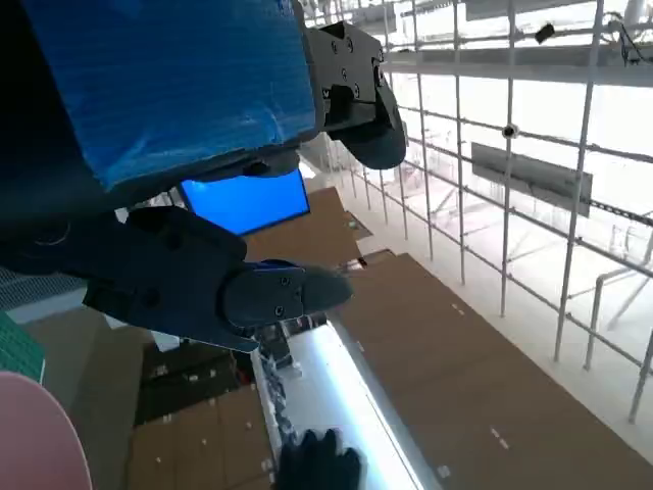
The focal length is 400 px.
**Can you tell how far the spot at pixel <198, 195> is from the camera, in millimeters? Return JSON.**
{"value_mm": 1063}

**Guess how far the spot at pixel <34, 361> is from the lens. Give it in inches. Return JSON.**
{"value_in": 19.4}

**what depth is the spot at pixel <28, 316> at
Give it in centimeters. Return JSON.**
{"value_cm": 104.1}

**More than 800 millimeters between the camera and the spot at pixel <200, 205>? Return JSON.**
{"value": true}

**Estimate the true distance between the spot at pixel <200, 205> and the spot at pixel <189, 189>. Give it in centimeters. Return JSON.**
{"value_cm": 5.7}

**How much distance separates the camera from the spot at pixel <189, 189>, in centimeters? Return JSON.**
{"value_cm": 104.6}

